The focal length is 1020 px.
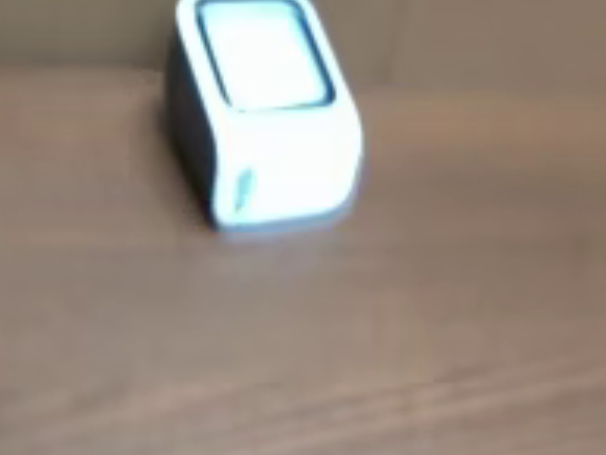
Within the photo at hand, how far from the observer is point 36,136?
595 mm

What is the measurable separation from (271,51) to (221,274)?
0.13m

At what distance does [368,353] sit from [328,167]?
0.346 ft

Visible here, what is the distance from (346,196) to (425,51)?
0.511ft

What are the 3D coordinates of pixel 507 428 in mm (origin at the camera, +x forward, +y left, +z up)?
(521, -100, -98)

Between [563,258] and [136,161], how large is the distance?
262 mm

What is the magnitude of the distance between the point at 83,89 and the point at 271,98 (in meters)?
0.15

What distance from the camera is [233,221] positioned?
0.57 meters

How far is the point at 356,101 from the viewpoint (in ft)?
2.28

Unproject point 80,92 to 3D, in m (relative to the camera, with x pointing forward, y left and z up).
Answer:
(0.635, 0.141, 0.086)

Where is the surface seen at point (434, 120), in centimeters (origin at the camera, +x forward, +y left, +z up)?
(70.0, -8.9, 7.4)

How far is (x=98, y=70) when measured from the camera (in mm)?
656

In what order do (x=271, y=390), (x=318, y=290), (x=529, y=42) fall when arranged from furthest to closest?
(x=529, y=42) > (x=318, y=290) > (x=271, y=390)

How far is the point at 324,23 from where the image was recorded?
0.68m

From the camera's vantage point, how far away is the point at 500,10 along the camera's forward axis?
70.8 cm

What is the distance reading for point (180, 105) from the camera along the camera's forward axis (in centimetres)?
59.0

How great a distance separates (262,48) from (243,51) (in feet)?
0.04

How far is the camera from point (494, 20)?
0.71 meters

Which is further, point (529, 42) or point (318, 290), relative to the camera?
point (529, 42)

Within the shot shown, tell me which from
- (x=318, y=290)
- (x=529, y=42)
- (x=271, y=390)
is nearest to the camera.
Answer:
(x=271, y=390)

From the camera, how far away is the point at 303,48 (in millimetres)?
584

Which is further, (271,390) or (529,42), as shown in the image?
(529,42)
